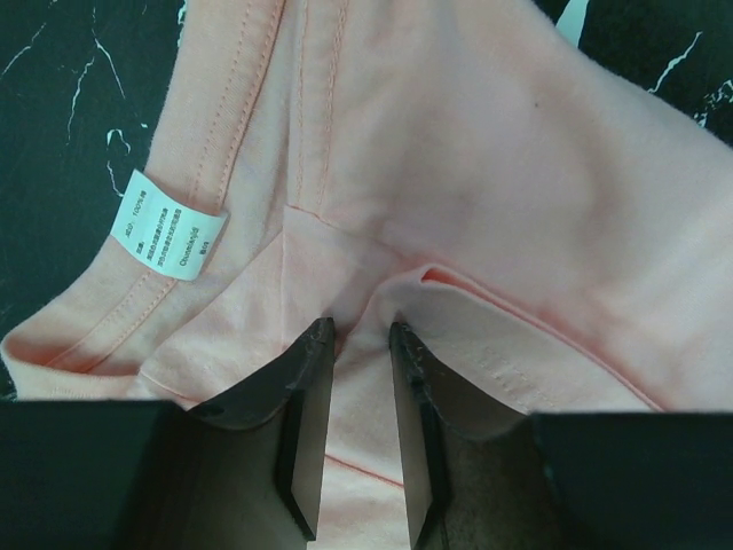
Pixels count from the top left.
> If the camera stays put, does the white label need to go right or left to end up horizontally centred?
Right.
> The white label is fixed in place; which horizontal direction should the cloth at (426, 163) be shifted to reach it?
Left.
